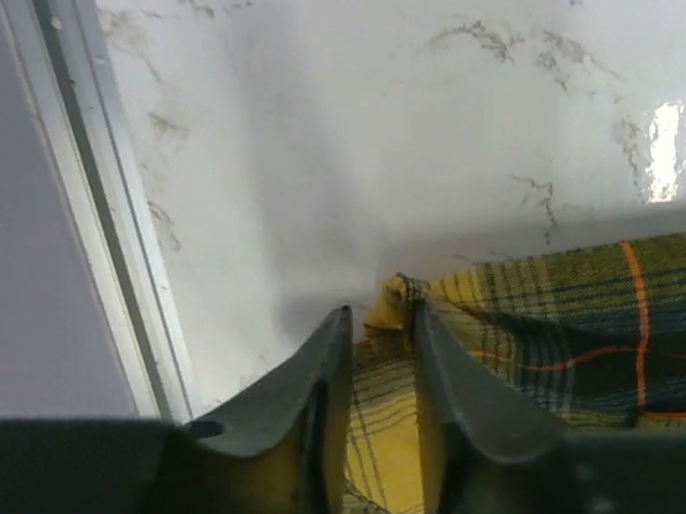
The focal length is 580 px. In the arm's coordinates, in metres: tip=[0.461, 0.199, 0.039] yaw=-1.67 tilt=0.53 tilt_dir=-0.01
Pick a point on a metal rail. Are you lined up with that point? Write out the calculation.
Metal rail: pixel (87, 172)
Where the gripper would land: (386, 288)
Gap right in the image: about -0.104 m
Gap up in the image: about 0.027 m
Image right, in the arm's axes = (cos(yaw), sin(yaw)) = (cos(-1.67), sin(-1.67)) = (-0.099, -0.995)
Image up, in the arm's axes = (-sin(yaw), cos(yaw)) = (0.995, -0.099)
Move = gap right * image right + gap up * image up = -0.104 * (-0.099, -0.995) + 0.027 * (0.995, -0.099) = (0.037, 0.101) m
Target = tip + move = (0.461, 0.199) + (0.037, 0.101) = (0.498, 0.300) m
Distance to move = sqrt(0.037^2 + 0.101^2) = 0.108 m
Lined up (within 0.02 m)? 0.108 >= 0.02, so no
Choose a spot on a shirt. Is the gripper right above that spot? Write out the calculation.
Shirt: pixel (645, 317)
Where the gripper would land: (386, 288)
Gap right in the image: about 0.068 m
Gap up in the image: about 0.001 m
Image right, in the arm's axes = (cos(yaw), sin(yaw)) = (cos(-1.67), sin(-1.67)) = (-0.099, -0.995)
Image up, in the arm's axes = (-sin(yaw), cos(yaw)) = (0.995, -0.099)
Move = gap right * image right + gap up * image up = 0.068 * (-0.099, -0.995) + 0.001 * (0.995, -0.099) = (-0.006, -0.068) m
Target = tip + move = (0.461, 0.199) + (-0.006, -0.068) = (0.455, 0.131) m
Distance to move = sqrt((-0.006)^2 + (-0.068)^2) = 0.068 m
Lined up (within 0.02 m)? 0.068 >= 0.02, so no
